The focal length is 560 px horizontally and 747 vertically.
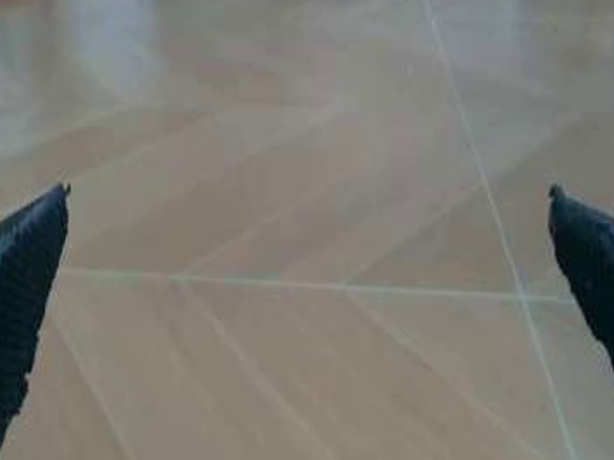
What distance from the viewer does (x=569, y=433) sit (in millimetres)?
519

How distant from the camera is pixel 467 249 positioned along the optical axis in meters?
0.70

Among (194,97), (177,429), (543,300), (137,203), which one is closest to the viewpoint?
(177,429)

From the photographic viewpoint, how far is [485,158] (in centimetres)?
85.1

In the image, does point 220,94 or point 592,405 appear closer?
point 592,405

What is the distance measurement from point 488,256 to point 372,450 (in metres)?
0.27

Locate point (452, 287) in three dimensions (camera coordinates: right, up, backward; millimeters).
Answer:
(162, -48, -655)

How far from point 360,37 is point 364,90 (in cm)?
23.3

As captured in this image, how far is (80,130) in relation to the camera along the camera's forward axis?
95.3 centimetres

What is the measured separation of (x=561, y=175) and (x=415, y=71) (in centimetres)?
35.1

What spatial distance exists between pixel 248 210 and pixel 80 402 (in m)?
0.31

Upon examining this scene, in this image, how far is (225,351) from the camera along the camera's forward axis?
1.916ft

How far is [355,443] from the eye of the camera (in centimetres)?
50.8

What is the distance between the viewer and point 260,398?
541 millimetres

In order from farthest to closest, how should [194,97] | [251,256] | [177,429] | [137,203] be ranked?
[194,97] → [137,203] → [251,256] → [177,429]

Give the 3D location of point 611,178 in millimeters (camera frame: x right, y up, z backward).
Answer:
(416, 54, -811)

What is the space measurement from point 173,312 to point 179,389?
9.6cm

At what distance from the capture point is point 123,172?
845mm

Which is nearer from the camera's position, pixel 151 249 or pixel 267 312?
pixel 267 312

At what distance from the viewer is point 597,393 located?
550mm

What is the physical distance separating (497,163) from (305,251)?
0.32 metres

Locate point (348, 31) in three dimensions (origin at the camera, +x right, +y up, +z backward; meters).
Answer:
(0.090, 0.334, -1.257)

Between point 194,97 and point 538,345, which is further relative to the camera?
point 194,97
